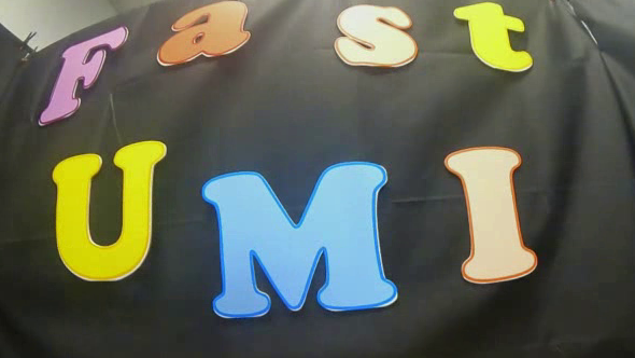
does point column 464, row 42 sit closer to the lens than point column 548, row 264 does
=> Nope
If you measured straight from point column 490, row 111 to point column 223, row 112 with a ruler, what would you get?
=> About 64.5 cm
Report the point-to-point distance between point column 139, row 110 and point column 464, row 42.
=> About 87.5 cm
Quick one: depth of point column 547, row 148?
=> About 76.1 cm
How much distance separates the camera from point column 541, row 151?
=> About 75.8 cm
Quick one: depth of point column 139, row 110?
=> About 76.9 cm
